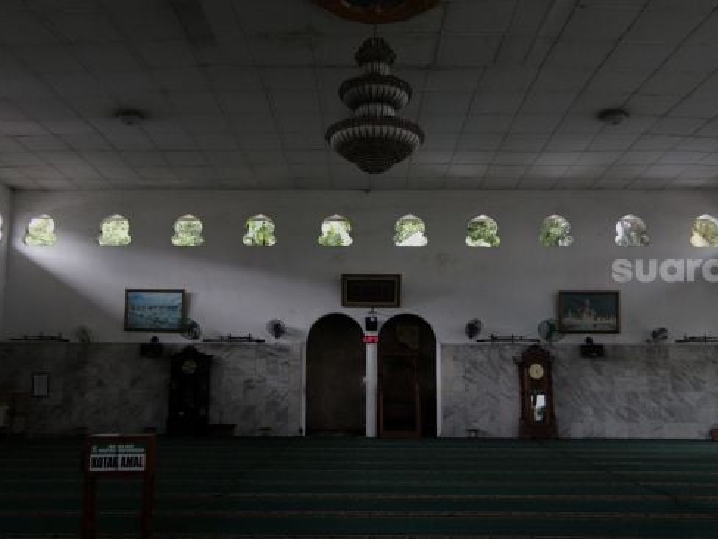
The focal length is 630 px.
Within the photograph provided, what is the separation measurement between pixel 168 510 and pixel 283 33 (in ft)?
13.5

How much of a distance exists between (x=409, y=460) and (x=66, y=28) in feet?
19.0

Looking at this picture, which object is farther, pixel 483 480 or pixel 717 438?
pixel 717 438

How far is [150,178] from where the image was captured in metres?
9.99

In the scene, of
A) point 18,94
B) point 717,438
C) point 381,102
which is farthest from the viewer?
point 717,438

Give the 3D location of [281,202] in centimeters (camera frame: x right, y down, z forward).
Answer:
(-131, -113, 1064)

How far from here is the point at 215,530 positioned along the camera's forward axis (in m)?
4.37

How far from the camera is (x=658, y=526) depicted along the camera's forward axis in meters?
4.46

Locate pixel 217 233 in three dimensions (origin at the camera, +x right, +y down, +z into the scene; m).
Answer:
(-2.39, -0.61, 10.58)

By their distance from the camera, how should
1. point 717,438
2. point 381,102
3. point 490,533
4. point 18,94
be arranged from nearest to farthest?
point 490,533
point 381,102
point 18,94
point 717,438

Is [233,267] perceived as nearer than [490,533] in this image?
No

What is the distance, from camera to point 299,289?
1037 centimetres

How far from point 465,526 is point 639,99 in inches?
200

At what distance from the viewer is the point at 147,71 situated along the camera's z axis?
6.38m

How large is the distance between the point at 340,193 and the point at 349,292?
169cm

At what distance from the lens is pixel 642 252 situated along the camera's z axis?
1032 centimetres

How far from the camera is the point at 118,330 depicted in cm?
1029

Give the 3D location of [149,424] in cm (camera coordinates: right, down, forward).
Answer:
(-332, 246, 997)

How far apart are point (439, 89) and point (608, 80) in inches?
68.9

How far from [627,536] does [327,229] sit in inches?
287

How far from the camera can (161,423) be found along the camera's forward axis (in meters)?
9.97

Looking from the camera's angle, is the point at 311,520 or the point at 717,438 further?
the point at 717,438

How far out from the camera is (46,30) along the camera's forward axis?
559 centimetres
